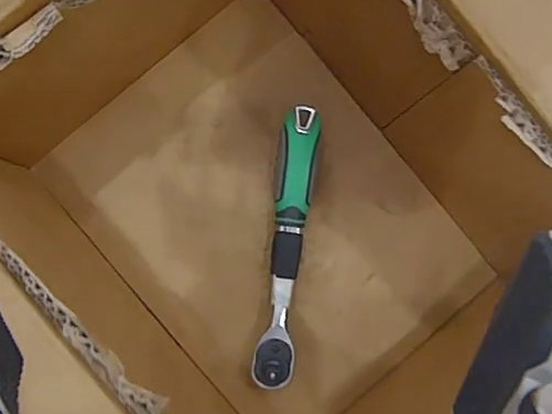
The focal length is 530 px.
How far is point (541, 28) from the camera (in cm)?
24.1
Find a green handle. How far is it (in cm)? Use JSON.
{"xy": [298, 154], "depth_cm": 36.8}
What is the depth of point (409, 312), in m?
0.395
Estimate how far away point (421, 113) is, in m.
0.330
